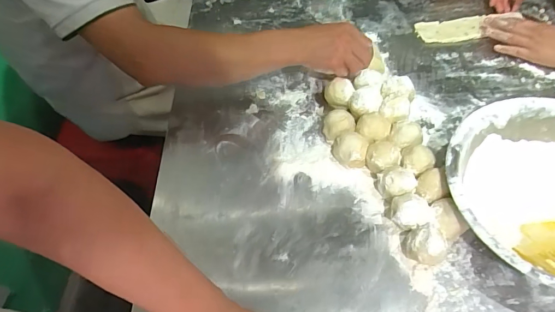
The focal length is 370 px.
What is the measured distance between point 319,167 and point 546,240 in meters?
0.319

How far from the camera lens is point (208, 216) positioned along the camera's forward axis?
0.576 m

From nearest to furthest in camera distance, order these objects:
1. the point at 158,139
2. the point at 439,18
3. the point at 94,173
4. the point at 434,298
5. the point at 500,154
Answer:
the point at 94,173 → the point at 434,298 → the point at 500,154 → the point at 439,18 → the point at 158,139

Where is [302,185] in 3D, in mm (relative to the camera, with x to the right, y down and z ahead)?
(40, 46, 591)

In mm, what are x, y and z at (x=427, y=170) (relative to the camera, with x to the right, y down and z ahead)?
(216, 21, 536)

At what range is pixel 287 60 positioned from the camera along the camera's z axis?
0.629m

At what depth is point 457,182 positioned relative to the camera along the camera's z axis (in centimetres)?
48.6

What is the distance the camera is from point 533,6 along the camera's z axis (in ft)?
2.585

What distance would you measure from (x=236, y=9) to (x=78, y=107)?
0.441 m

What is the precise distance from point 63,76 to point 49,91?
92 mm

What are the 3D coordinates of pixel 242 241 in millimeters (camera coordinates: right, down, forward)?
(-51, 126, 550)

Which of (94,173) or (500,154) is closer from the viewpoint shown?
(94,173)

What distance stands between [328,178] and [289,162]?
0.230 ft

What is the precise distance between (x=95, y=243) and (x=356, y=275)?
0.336 m

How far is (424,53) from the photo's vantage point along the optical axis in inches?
28.89

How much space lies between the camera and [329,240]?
1.770ft

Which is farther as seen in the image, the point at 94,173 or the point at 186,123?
the point at 186,123

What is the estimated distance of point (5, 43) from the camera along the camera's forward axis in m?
0.728

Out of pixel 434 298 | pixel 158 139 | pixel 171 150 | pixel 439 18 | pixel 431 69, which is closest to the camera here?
pixel 434 298

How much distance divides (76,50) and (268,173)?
47.3cm

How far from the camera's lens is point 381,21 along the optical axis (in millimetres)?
809

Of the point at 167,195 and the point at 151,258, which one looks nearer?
the point at 151,258

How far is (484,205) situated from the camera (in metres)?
0.538
